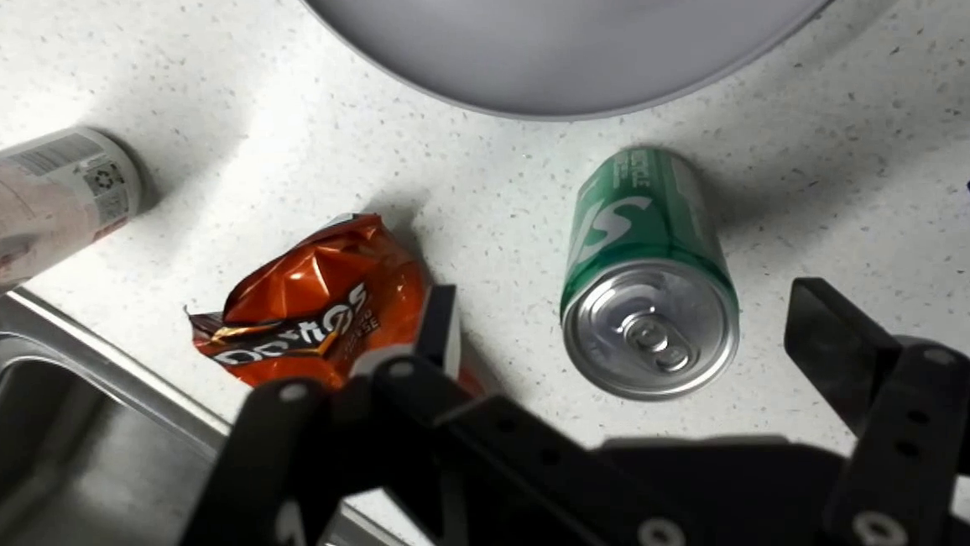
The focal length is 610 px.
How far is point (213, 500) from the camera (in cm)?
8.1
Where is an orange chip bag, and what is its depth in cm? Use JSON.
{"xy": [318, 302], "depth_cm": 27.5}
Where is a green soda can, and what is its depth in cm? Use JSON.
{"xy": [650, 274], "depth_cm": 18.4}
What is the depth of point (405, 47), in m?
0.261
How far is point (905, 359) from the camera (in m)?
0.109
